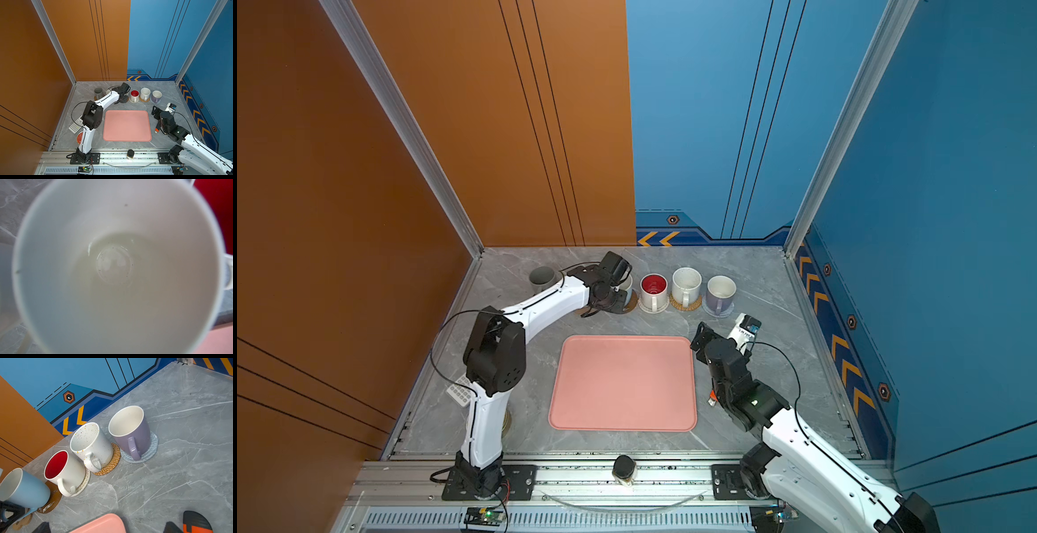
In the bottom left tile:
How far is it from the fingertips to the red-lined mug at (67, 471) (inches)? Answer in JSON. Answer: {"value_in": 9.9}
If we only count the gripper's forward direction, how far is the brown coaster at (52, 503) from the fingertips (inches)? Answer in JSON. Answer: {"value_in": 8.7}
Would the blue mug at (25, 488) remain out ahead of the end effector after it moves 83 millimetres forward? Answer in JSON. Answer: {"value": true}
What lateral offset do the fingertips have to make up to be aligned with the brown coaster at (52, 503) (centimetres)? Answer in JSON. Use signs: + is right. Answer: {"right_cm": -16.5}
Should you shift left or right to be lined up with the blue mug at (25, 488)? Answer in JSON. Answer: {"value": "left"}
